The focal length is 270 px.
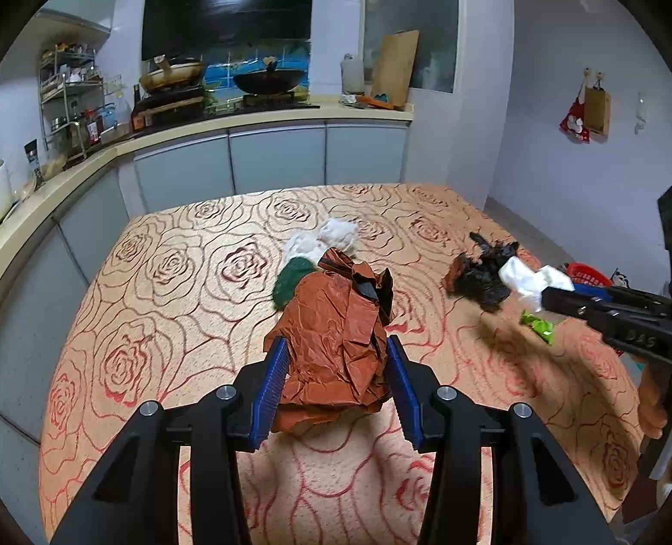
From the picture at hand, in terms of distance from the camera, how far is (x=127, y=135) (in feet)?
2.587

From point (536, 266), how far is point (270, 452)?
16.06 inches

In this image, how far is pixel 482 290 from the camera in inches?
9.63

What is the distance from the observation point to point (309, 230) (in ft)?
1.155

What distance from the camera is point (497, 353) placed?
0.207 m

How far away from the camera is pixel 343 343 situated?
3.97 inches

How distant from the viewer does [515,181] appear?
5.994 feet

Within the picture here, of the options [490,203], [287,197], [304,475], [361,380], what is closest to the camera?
[361,380]

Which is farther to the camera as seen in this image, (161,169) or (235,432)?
(161,169)

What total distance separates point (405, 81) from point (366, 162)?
420mm

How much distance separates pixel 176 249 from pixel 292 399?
0.306 meters

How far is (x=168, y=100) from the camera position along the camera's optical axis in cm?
69.2

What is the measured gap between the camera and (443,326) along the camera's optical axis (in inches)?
9.15

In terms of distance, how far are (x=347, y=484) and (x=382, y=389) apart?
3.26 inches

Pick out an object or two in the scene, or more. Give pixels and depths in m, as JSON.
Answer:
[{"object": "kitchen counter", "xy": [161, 134], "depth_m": 0.671}, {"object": "crumpled brown bag", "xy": [334, 336], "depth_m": 0.106}]

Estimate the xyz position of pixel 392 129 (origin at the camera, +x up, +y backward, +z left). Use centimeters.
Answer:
(60.9, -99.5, -24.2)

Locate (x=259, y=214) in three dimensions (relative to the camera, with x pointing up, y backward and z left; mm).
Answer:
(89, -388, 117)

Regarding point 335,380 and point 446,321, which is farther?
point 446,321
